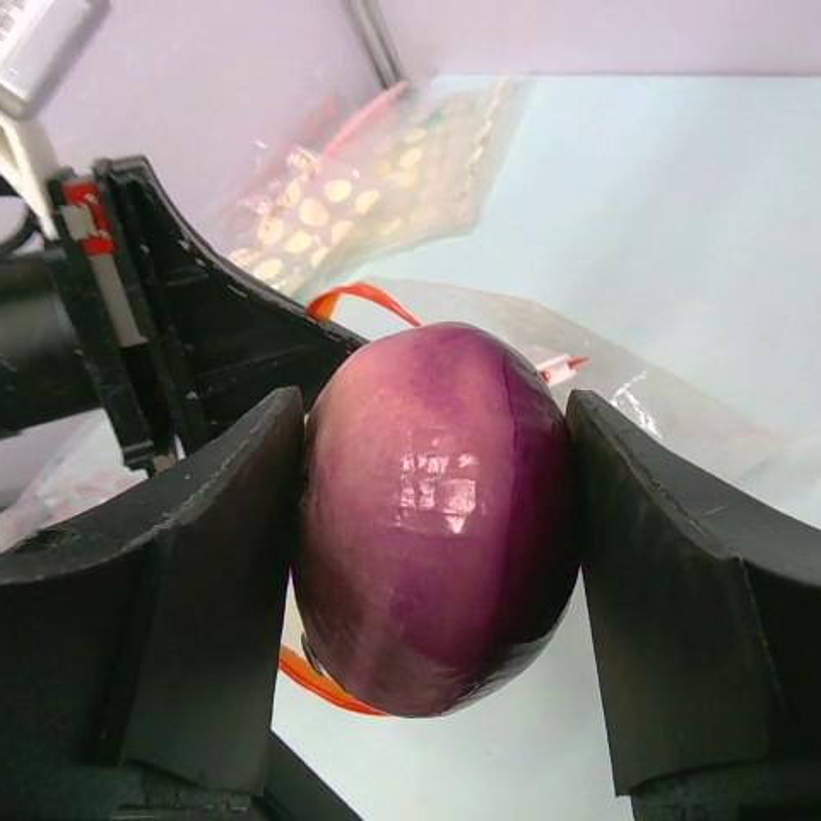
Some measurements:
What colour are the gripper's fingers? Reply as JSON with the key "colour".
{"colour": "black"}
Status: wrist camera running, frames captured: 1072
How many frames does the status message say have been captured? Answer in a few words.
1072 frames
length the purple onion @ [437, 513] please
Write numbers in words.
Three inches
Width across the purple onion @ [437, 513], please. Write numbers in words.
Two inches
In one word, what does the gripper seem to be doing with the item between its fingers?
Holding
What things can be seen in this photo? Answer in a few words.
A red onion, black gripper fingers, clear plastic bags, a pale tabletop
